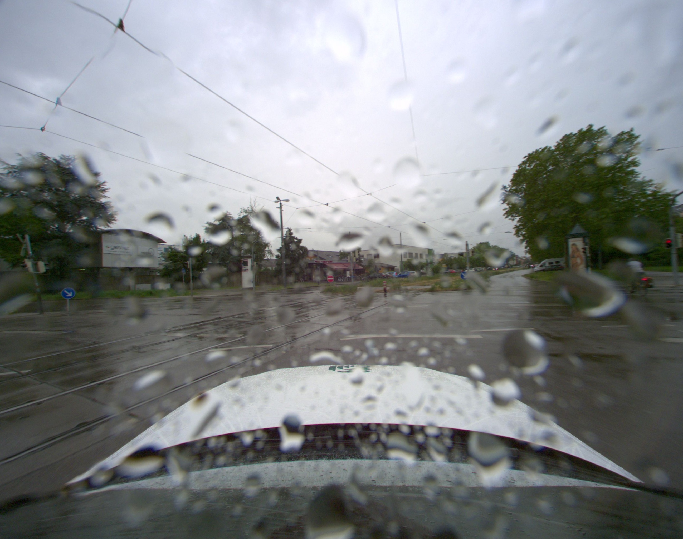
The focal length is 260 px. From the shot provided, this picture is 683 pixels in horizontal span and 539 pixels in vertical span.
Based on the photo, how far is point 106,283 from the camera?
3651 cm

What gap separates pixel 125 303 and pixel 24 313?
299 inches

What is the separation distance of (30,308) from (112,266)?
30.4 meters

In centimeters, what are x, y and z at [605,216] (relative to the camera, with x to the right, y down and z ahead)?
(2426, -477, 2395)

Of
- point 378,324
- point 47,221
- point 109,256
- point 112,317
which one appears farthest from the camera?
point 109,256

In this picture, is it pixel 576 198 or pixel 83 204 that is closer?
pixel 576 198

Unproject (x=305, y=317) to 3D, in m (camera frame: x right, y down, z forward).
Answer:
(-1.43, 1.73, 9.00)

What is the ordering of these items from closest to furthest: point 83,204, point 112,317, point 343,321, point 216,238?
point 343,321, point 112,317, point 83,204, point 216,238

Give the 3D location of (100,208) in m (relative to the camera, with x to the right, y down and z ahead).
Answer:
(-34.33, -8.18, 35.66)

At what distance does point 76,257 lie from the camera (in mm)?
31608

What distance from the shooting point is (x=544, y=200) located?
27439 millimetres

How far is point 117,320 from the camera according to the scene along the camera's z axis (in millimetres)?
10107

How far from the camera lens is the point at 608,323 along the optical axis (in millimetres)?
5965

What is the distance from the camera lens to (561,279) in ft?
75.4

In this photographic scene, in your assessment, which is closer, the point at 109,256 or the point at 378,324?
the point at 378,324

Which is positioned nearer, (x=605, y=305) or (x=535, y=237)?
(x=605, y=305)

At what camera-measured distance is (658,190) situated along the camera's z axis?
25.7m

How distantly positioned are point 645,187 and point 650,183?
187 inches

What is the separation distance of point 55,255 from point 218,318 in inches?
1400

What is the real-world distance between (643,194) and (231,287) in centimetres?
4833

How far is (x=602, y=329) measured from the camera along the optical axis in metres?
5.39

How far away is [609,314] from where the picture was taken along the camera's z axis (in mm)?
6917

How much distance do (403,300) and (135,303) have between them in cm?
2424
